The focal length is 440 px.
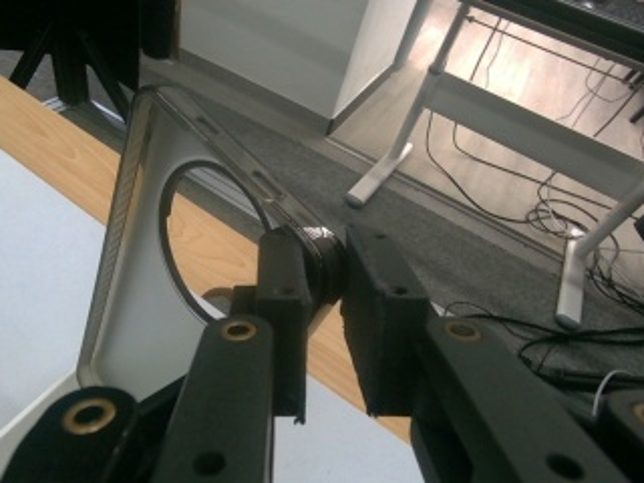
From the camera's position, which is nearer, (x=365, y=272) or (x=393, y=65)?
(x=365, y=272)

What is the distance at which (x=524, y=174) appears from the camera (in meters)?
2.009

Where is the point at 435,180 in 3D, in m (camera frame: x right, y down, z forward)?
(0.447, -0.245, 1.792)

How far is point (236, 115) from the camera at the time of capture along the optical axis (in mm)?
1714

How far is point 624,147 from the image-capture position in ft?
8.065

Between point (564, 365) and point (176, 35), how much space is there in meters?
1.869

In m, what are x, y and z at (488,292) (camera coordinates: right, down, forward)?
(0.523, 0.163, 1.446)

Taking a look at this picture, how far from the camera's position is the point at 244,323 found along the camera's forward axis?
7.2 cm

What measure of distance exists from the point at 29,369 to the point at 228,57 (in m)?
1.700

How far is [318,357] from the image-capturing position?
0.388 m

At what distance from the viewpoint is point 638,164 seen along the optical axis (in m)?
1.453

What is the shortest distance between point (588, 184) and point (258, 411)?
1.758 m

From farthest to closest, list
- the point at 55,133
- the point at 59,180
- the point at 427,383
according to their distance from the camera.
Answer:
the point at 55,133 → the point at 59,180 → the point at 427,383

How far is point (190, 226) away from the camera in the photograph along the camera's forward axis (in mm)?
452

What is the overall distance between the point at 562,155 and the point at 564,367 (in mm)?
687

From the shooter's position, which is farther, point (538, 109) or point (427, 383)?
point (538, 109)

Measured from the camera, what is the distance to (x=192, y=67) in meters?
1.852

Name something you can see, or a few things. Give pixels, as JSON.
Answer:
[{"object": "phone case", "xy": [131, 302]}]
